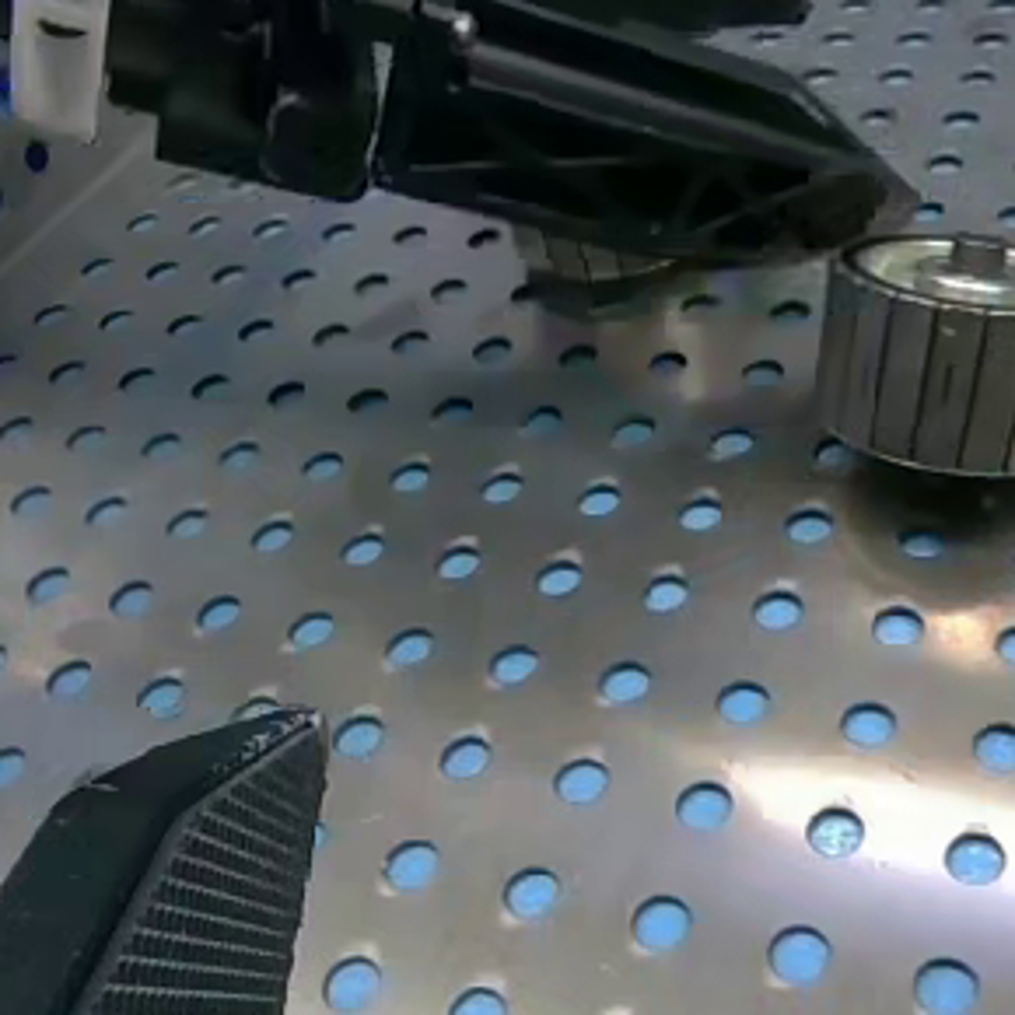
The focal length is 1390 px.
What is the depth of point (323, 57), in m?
0.175
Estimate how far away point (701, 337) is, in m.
0.232
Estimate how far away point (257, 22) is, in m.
0.175
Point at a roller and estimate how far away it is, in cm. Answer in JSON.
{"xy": [971, 362], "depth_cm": 17.6}
